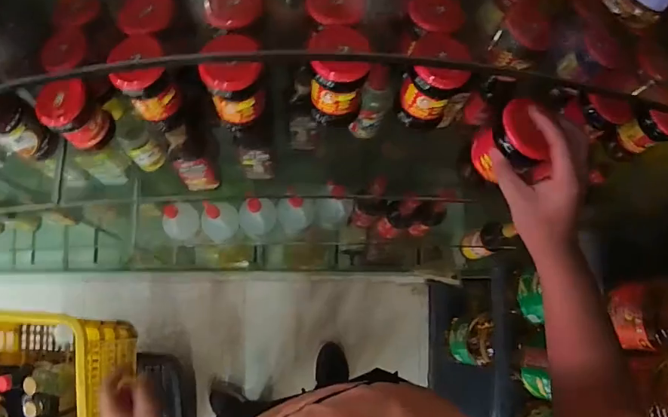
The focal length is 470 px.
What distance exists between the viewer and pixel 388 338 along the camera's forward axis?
150.8cm

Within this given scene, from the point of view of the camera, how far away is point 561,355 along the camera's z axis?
0.404 meters

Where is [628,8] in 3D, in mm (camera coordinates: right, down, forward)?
(227, -163, 280)

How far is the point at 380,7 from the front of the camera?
0.482 meters

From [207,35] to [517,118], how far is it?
0.344 meters

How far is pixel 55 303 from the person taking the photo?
4.712 ft

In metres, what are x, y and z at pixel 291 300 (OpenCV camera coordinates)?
(-0.140, 0.302, 1.508)

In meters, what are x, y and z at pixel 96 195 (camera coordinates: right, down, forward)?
(-0.481, -0.042, 0.864)

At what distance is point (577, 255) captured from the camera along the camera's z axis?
1.404 ft

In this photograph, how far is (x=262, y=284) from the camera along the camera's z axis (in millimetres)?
1503

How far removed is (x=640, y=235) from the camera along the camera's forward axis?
0.594 m

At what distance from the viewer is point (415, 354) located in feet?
4.935

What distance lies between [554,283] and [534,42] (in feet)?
1.063

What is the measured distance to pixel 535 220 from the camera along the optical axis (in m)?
0.428
